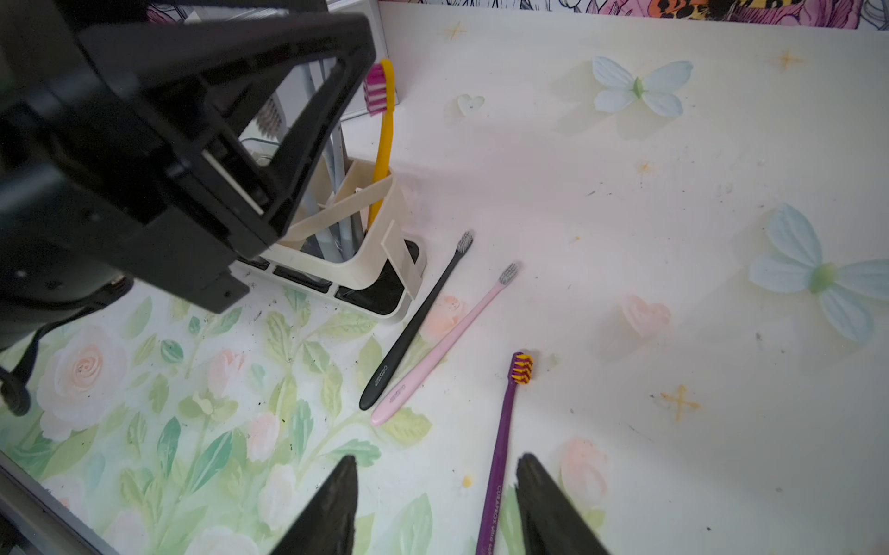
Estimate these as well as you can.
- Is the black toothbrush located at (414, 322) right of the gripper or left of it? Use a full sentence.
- The lateral correction needed for the black toothbrush located at (414, 322) is to the left.
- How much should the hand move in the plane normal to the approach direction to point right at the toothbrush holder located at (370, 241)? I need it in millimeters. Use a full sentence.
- In the tool frame, pointing the fingers straight at the toothbrush holder located at (370, 241) calls for a shift of 45mm to the left and 23mm up.
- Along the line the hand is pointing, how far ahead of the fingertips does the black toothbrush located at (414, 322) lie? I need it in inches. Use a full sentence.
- Along where the gripper points, the separation between its tips and the black toothbrush located at (414, 322) is 7.4in.
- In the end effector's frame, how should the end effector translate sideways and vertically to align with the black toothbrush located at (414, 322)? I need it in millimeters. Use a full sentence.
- In the gripper frame, pointing the fingers straight at the black toothbrush located at (414, 322) calls for a shift of 23mm to the left and 69mm down.
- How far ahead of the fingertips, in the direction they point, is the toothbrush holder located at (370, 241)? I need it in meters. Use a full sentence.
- Counting only the direction the gripper points, the toothbrush holder located at (370, 241) is ahead of the jaw tips by 0.133m.
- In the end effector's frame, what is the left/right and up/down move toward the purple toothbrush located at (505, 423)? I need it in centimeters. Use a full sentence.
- To line the gripper up with the purple toothbrush located at (505, 423) in its own frame, it should move 5.5cm to the right and 11.7cm down.
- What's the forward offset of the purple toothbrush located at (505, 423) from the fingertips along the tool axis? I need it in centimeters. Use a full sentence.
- Along the gripper's pointing direction, the purple toothbrush located at (505, 423) lies ahead of the fingertips by 12.0cm.
